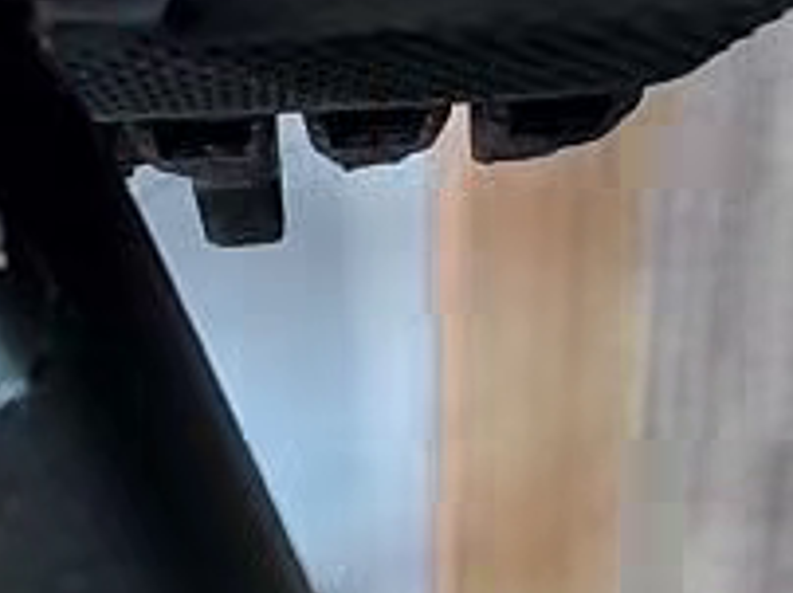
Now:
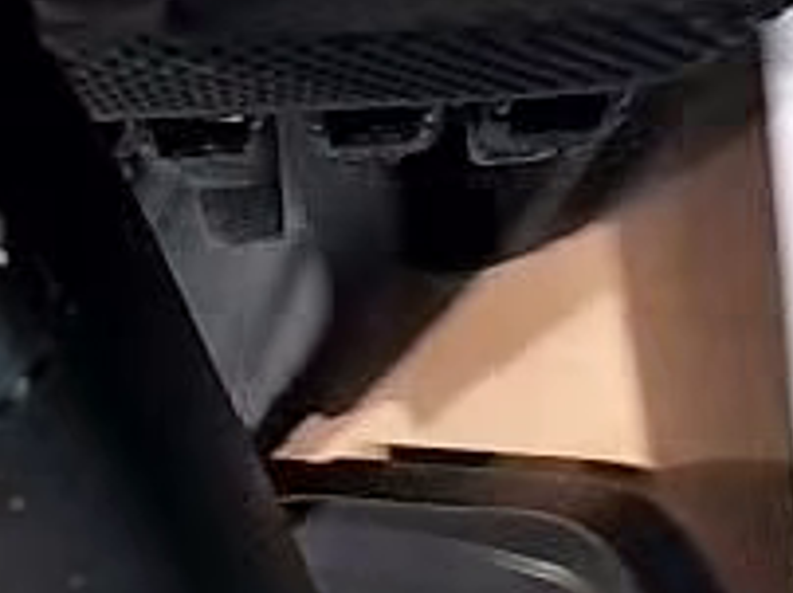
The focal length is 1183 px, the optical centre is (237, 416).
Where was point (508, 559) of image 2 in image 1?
out of view
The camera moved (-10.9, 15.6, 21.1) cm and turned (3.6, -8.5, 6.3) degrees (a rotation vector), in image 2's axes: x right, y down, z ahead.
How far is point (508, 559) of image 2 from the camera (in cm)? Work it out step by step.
Same point in image 1: out of view, so can't triangulate
Estimated depth ≈ 38.6 cm
